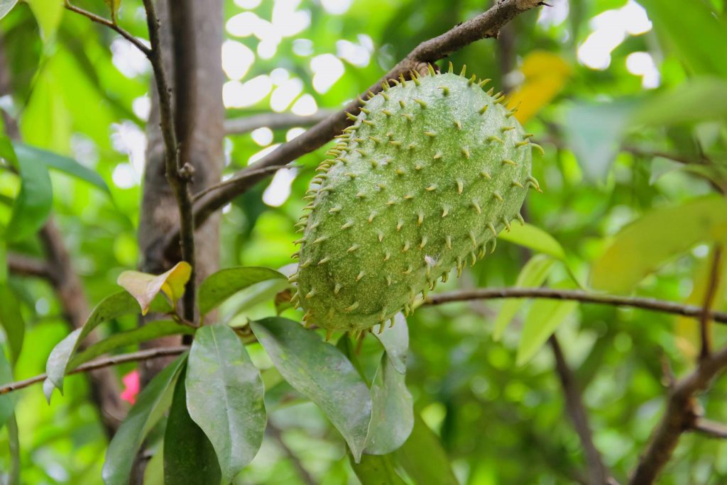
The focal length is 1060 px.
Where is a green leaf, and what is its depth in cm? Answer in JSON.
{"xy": [320, 375], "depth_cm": 73.3}
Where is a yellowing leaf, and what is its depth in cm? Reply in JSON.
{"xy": [155, 284], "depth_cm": 71.4}
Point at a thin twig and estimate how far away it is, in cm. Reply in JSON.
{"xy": [709, 302], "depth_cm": 73.7}
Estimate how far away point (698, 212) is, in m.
0.65
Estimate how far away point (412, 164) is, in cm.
72.5
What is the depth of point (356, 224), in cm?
71.7
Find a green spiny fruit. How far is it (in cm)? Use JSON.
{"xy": [409, 199], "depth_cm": 72.0}
